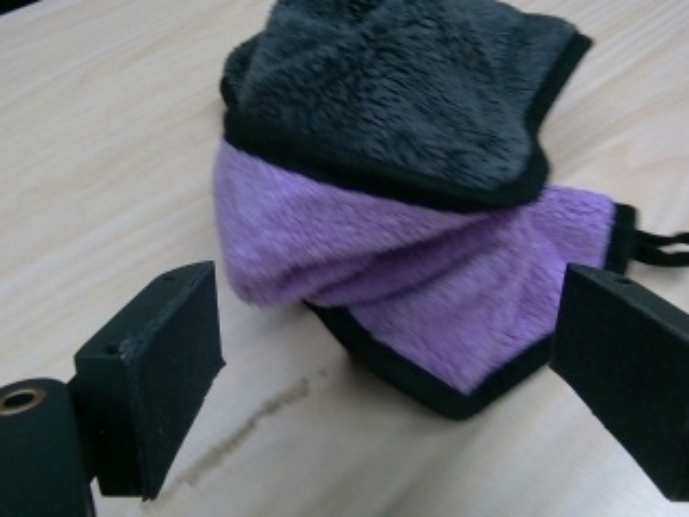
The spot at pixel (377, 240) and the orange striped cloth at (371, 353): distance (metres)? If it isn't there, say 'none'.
none
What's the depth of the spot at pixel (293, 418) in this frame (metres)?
0.152 meters.
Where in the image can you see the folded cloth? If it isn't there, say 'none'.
(397, 194)
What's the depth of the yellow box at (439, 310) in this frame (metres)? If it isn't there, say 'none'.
none
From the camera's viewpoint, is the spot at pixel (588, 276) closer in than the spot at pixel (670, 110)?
Yes.
